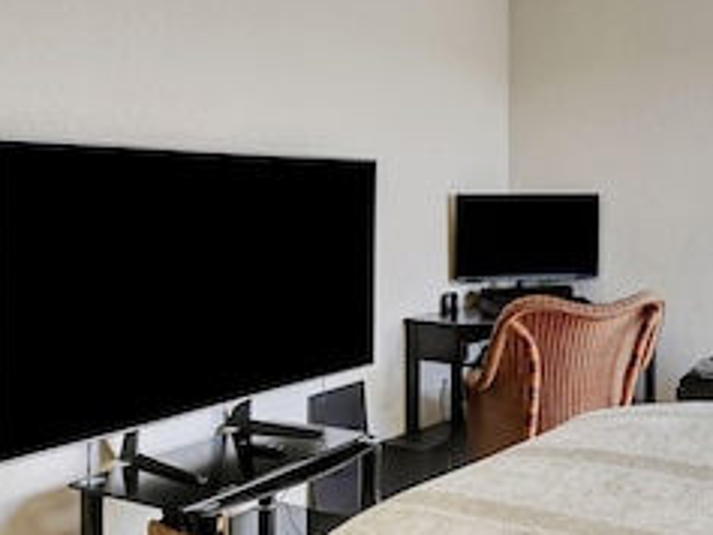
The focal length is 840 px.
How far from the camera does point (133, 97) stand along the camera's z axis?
8.79ft

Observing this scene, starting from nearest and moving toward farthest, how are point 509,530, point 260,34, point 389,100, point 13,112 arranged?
point 509,530 < point 13,112 < point 260,34 < point 389,100

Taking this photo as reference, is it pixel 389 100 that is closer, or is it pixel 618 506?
pixel 618 506

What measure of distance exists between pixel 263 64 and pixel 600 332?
149 cm

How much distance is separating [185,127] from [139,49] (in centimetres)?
27

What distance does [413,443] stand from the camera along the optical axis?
3.57m

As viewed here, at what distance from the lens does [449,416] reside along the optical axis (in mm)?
3860

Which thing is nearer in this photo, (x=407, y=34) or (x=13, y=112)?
(x=13, y=112)

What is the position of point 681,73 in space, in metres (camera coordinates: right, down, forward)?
(1.50, -0.90, 3.60)

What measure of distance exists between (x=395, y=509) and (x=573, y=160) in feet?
9.12

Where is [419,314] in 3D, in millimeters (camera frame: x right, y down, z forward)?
(305, 198, 3788)

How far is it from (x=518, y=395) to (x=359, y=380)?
0.81 metres

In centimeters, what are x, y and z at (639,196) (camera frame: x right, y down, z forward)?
(134, -33, 379)

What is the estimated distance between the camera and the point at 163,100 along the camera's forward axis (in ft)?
9.03

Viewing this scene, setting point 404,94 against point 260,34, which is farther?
point 404,94

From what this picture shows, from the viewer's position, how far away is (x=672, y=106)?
3.64 meters

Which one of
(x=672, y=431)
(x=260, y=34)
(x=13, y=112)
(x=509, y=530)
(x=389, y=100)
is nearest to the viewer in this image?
(x=509, y=530)

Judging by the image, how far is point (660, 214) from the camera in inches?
146

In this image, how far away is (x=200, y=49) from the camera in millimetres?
2827

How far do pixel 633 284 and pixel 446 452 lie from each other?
1190 mm

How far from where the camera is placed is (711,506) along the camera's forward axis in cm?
145

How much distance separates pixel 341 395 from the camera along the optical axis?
11.0ft

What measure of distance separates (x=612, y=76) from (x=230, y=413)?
90.9 inches
